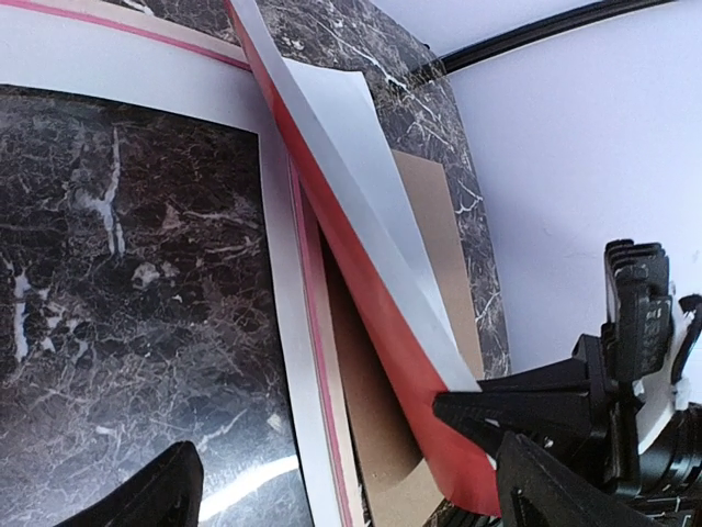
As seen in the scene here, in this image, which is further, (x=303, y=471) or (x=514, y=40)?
(x=514, y=40)

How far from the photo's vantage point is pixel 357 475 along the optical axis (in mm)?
273

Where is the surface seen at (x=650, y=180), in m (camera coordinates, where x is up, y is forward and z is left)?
(0.154, 0.514, -0.565)

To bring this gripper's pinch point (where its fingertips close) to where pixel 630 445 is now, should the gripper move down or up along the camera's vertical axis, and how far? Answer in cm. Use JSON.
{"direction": "down", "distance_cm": 2.8}

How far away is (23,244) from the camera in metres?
0.129

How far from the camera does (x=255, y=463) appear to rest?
20.6cm

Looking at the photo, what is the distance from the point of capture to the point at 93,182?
0.527 feet

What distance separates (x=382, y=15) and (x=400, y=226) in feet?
1.144

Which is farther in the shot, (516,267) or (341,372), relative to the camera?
(516,267)

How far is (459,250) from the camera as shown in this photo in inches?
19.83

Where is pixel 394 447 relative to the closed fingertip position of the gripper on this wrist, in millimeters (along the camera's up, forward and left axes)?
(-112, 221, -46)

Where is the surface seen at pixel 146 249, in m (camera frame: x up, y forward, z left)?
(0.008, 0.181, 0.103)

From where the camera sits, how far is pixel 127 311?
16.7 cm

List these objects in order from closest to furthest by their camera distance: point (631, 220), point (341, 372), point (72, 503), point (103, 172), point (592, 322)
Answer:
point (72, 503) < point (103, 172) < point (341, 372) < point (631, 220) < point (592, 322)

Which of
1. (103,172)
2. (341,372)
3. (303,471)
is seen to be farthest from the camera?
(341,372)

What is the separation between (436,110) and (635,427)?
1.759 feet

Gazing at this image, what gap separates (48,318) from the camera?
0.440 feet

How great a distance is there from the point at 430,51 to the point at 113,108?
622 mm

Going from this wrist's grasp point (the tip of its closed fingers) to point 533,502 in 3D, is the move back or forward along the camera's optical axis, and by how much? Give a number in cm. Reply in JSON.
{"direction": "back", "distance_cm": 2.1}

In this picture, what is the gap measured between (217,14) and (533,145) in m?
0.627

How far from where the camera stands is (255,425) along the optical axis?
0.698ft

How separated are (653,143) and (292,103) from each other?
0.698 metres

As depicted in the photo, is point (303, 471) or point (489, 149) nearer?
point (303, 471)

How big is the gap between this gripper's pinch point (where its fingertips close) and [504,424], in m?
0.115

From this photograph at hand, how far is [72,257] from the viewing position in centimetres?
14.8

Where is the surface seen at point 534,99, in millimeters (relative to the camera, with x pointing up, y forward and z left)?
(331, 636, -386)

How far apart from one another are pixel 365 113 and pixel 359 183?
0.093 metres
